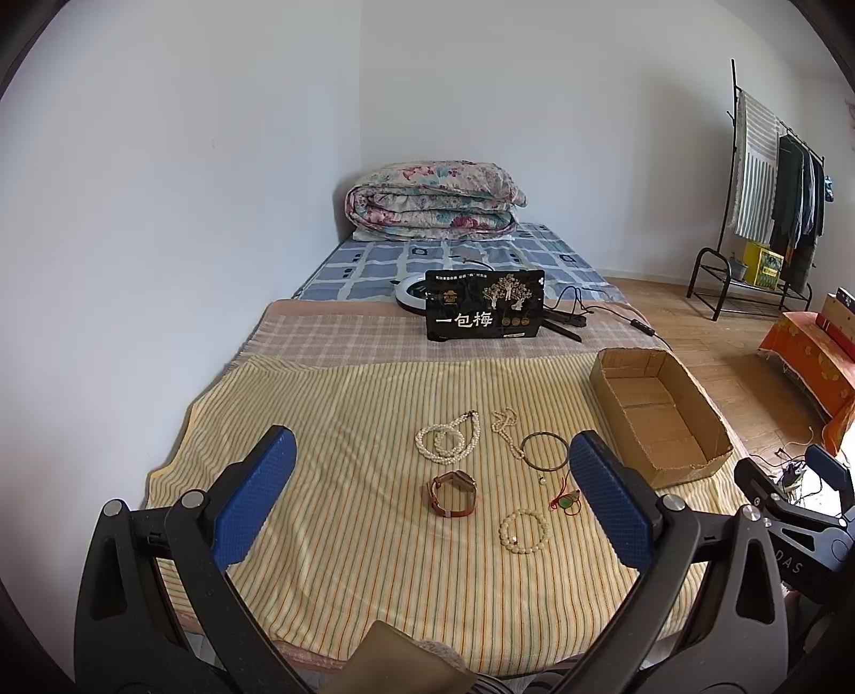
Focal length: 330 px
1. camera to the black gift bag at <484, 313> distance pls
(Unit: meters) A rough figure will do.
~0.64 meters
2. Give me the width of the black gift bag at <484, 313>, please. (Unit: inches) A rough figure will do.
~5 inches
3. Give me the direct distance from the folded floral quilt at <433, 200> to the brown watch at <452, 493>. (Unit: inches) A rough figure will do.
~45 inches
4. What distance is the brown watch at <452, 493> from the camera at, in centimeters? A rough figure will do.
~37 centimeters
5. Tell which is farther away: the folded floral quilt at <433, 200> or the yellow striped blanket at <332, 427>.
The folded floral quilt
